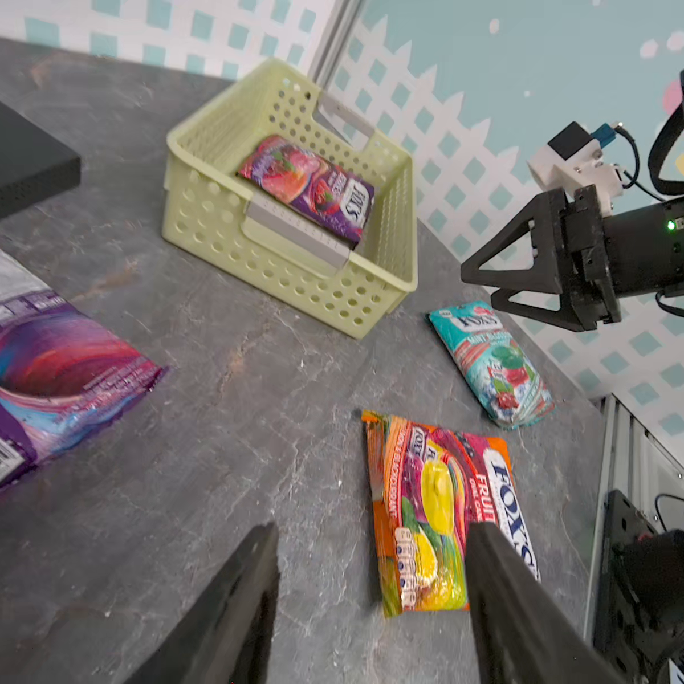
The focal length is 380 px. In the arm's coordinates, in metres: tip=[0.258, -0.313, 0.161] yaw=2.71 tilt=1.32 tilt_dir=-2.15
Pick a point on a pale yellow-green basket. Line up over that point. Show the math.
Pale yellow-green basket: pixel (283, 272)
Spot straight below the gripper: (213, 652)
Offset right in the image ≈ -0.020 m, after correcting for the viewing angle (in raw pixels, the point is right of the landing spot)
Offset up in the image ≈ 0.224 m
Image right, in the arm's axes = (cos(yaw), sin(yaw)) = (cos(2.71), sin(2.71)) = (-0.908, 0.418)
Image up, in the arm's axes = (-sin(yaw), cos(yaw)) = (-0.418, -0.908)
Move = offset right × image right + offset up × image up = -0.020 × (-0.908, 0.418) + 0.224 × (-0.418, -0.908) = (-0.075, -0.212) m
Goal = tip + move = (0.258, -0.313) + (-0.075, -0.212) = (0.183, -0.525) m
Length of the move = √((-0.075)² + (-0.212)²) = 0.225 m
Already lined up (within 0.02 m)? 0.225 ≥ 0.02, so no
